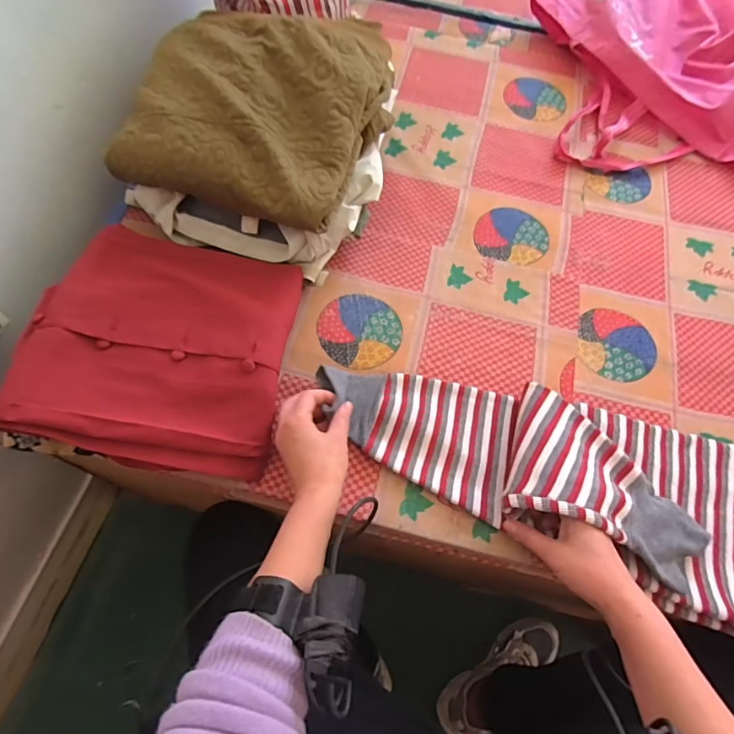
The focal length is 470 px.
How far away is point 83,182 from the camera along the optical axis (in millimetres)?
707

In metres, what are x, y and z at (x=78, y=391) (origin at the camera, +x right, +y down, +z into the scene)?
(-0.305, 0.026, 0.491)

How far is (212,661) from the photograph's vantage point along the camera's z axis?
321 millimetres

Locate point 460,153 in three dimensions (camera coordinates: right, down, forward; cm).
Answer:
(15.5, -35.5, 79.1)

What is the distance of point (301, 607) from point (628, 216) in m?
0.754

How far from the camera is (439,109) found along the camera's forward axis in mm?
836

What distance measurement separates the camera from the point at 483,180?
771mm

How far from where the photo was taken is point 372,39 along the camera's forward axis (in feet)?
2.126

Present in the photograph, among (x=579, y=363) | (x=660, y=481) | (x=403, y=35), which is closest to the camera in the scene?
(x=660, y=481)

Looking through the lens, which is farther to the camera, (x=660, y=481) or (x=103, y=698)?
(x=103, y=698)

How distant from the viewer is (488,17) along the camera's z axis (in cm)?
97.2

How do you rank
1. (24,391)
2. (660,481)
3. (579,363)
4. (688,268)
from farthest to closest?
(688,268)
(579,363)
(660,481)
(24,391)

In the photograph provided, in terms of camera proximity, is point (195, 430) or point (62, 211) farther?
point (62, 211)

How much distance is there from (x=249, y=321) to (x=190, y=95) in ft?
0.970

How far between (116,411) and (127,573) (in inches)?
27.21

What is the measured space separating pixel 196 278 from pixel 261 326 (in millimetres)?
109

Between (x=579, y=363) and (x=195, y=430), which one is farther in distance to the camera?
(x=579, y=363)

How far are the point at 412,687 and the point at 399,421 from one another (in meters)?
0.725

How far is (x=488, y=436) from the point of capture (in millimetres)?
558

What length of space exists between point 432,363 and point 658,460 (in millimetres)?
285

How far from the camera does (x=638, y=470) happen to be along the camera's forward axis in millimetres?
520

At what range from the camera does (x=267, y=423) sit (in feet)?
1.721

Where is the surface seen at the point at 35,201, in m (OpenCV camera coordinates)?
(-0.450, -0.224, 0.632)
